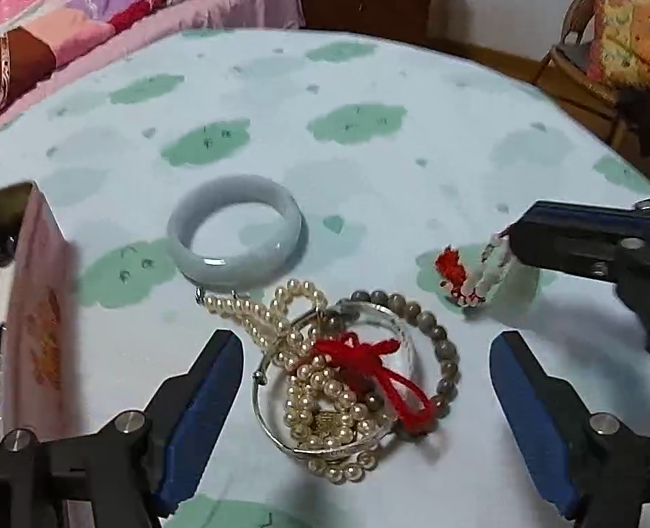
how much deeper in the frame is point (567, 197) than point (433, 370)
No need to be exact.
55 millimeters
how much deeper in the frame is point (146, 222) than point (53, 263)
No need to be exact.
38 millimeters
how much deeper in the frame is the pink rectangular metal tin @ (40, 302) than point (111, 517)
No need to be exact.
115 millimeters
